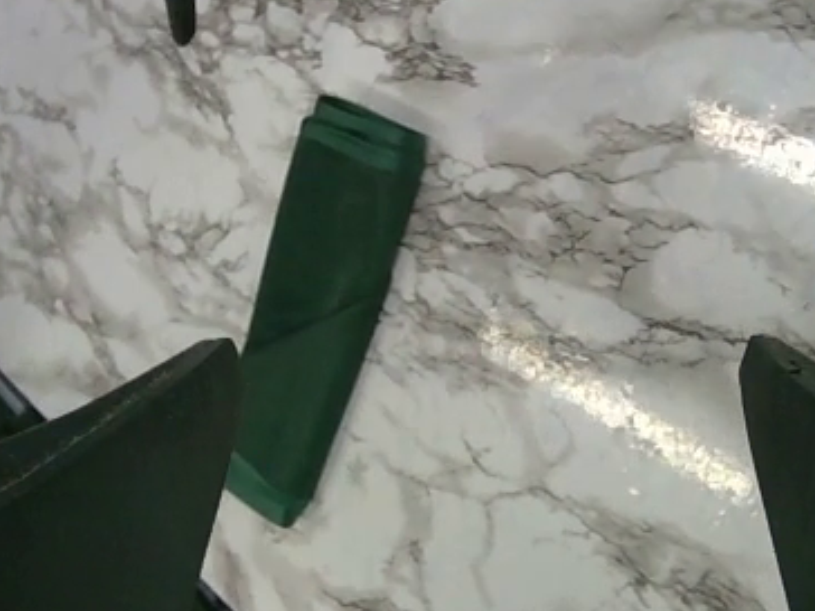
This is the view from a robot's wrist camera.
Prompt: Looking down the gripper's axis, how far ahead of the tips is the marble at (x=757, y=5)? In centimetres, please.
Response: Approximately 25.9 centimetres.

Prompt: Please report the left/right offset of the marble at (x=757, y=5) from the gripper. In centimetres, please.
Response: For the marble at (x=757, y=5): 11.5 centimetres to the right.

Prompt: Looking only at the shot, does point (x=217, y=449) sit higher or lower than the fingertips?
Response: In the shot, point (x=217, y=449) appears lower than the fingertips.

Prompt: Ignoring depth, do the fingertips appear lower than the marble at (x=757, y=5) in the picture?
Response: Yes.

